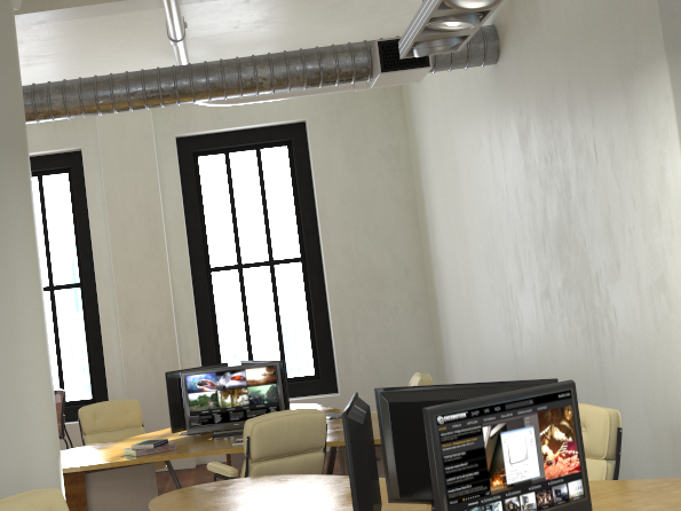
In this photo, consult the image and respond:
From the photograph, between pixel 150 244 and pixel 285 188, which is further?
pixel 285 188

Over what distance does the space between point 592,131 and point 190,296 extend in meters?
6.45

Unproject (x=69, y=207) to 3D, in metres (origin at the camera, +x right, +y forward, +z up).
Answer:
(-5.08, 18.61, 0.90)

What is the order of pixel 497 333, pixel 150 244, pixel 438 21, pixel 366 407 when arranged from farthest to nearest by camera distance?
pixel 150 244 > pixel 497 333 > pixel 438 21 > pixel 366 407

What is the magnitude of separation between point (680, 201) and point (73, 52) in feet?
20.2

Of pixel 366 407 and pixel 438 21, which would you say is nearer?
pixel 366 407

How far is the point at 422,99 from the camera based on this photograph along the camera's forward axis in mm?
11390

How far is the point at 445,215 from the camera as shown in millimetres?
10949

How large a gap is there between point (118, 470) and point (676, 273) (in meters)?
4.11

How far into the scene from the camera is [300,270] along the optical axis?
66.6 feet

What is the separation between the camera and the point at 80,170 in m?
12.2

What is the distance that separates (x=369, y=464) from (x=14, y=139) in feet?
9.69

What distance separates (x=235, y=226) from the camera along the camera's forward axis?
12483 mm

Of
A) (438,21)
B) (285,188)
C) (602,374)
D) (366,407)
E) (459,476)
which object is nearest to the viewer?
(459,476)

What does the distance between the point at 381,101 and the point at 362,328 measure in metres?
2.72

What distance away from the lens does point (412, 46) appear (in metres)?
5.13

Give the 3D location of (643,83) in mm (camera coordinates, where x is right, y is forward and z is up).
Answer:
(1592, 5859, 923)

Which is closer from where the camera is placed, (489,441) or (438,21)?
(489,441)

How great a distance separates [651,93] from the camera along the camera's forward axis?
577cm

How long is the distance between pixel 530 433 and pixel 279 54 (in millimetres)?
5011

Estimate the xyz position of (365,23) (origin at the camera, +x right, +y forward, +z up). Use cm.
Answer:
(23, 1035, 230)

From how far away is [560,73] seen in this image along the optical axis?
7.10m

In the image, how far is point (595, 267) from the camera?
688cm
